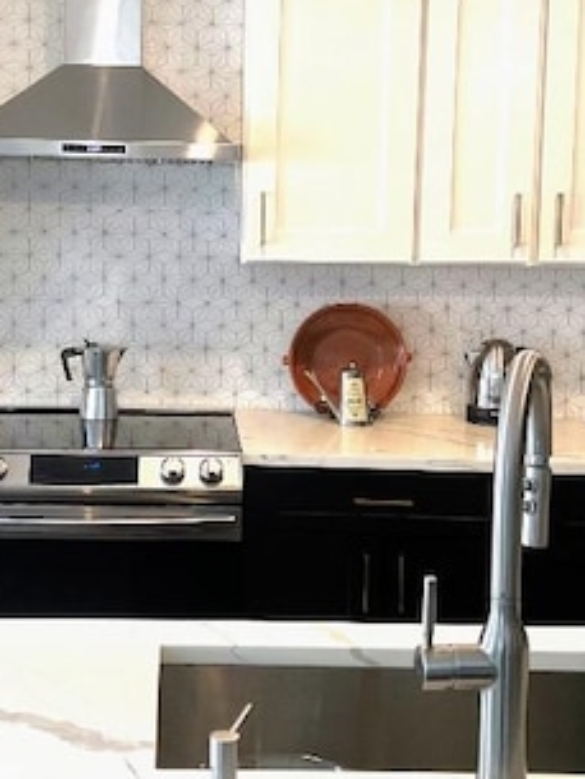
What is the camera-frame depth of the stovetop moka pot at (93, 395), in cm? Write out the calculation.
Edge pixels: (96, 342), (83, 446)
Physical size across the view ~ 29.1 cm
Apparent size = sqrt((96 - 83)**2 + (446 - 342)**2) = 105 px
Focal length ~ 1250 px
Depth = focal length * physical size / apparent size = 1250 * 29.1 / 105 = 346.4 cm
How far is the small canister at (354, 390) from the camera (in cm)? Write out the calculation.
Edge pixels: (354, 362), (354, 426)
Physical size across the view ~ 17.8 cm
Apparent size = 426 - 362 = 64 px
Depth = focal length * physical size / apparent size = 1250 * 17.8 / 64 = 347.7 cm
